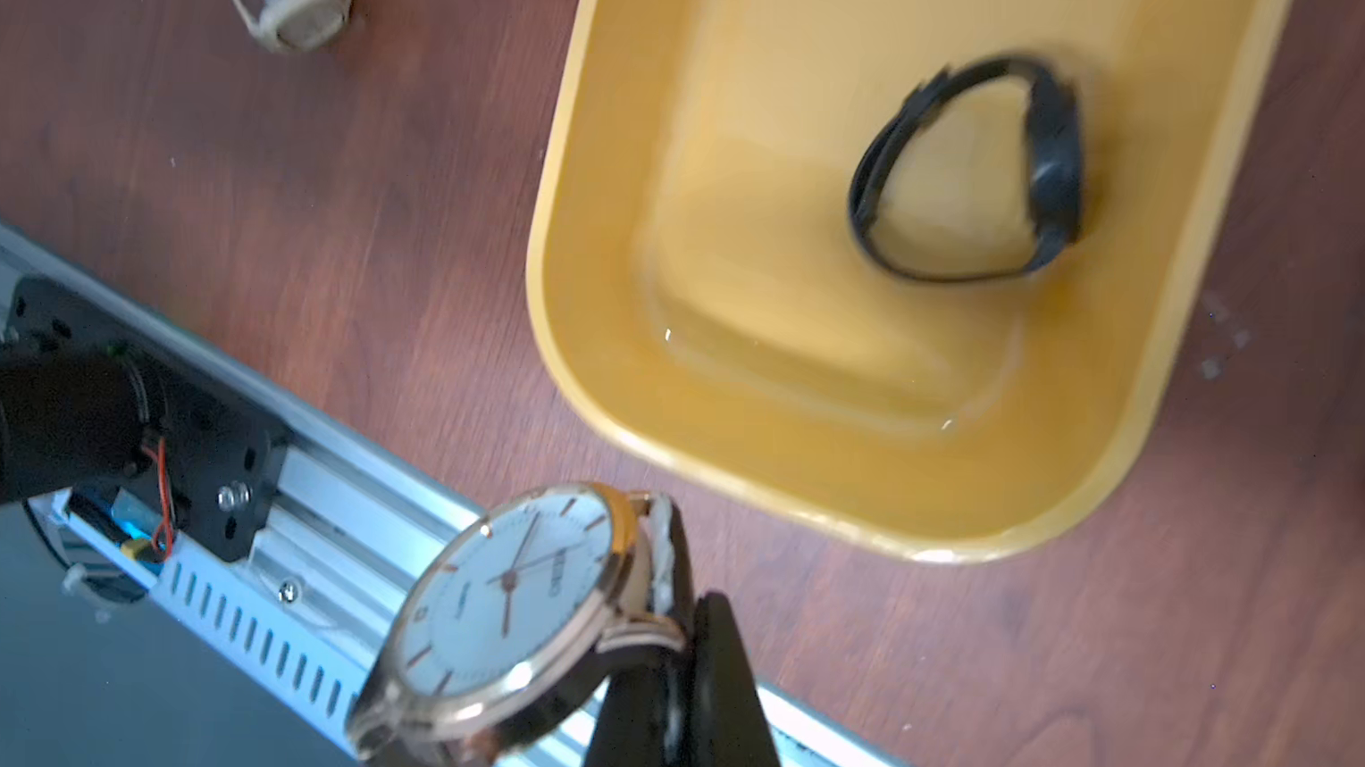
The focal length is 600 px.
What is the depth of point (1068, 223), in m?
0.167
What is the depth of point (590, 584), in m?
0.074
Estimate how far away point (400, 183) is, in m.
0.269
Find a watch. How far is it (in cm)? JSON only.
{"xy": [510, 658], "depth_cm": 7.0}
